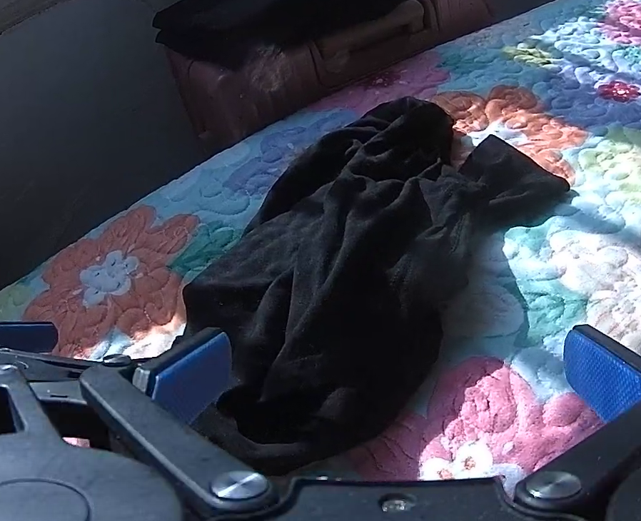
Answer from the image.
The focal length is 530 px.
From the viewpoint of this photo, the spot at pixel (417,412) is 30 cm away.
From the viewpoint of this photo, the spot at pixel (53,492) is 6 cm away.
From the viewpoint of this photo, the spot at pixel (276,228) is 41 cm away.
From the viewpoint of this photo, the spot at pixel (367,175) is 40 cm away.
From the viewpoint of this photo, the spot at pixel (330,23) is 57 cm away.
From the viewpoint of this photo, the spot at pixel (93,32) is 70 cm away.
